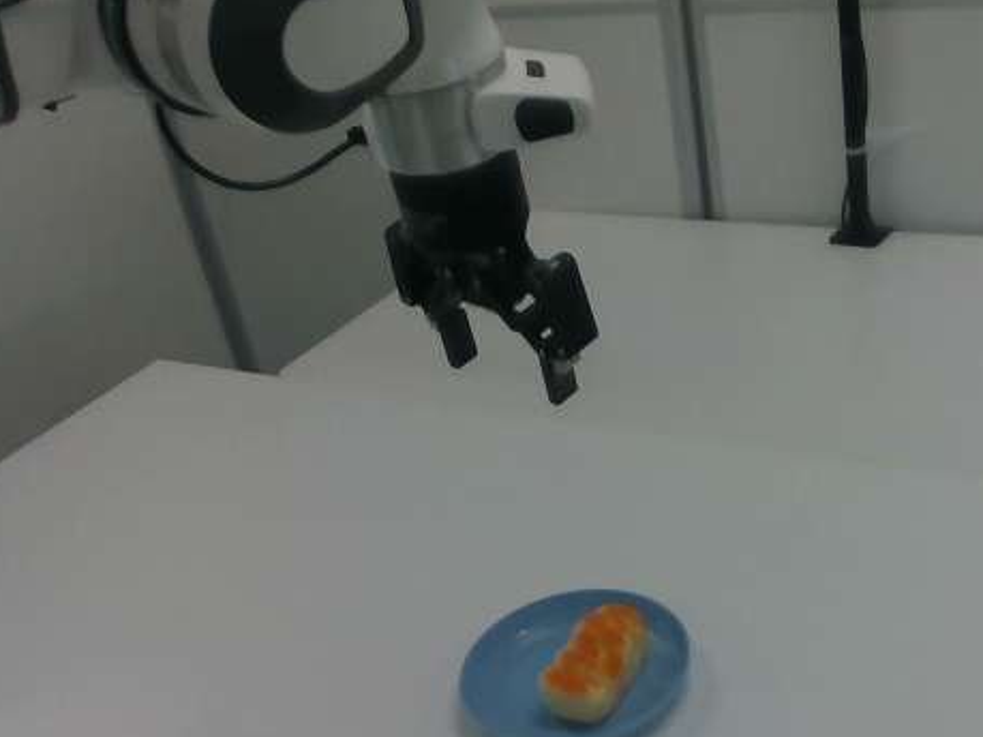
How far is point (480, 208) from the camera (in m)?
0.748
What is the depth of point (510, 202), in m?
0.761
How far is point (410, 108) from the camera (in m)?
0.698
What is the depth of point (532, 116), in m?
0.721
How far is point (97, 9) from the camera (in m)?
0.650
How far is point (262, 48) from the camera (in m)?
0.600
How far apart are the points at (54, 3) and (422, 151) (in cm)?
19.0
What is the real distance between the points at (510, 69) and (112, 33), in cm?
20.4
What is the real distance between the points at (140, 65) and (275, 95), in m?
0.090
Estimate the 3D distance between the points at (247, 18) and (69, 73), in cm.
12.4
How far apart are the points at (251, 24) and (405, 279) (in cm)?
26.5
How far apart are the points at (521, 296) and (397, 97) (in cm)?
15.2
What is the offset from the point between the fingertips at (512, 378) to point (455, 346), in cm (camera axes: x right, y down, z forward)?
-4.0, -2.3, 1.0
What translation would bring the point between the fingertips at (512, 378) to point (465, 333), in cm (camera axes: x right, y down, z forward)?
-3.4, -3.2, 1.4
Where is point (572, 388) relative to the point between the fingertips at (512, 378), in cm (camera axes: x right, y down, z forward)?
4.3, 1.0, -3.6
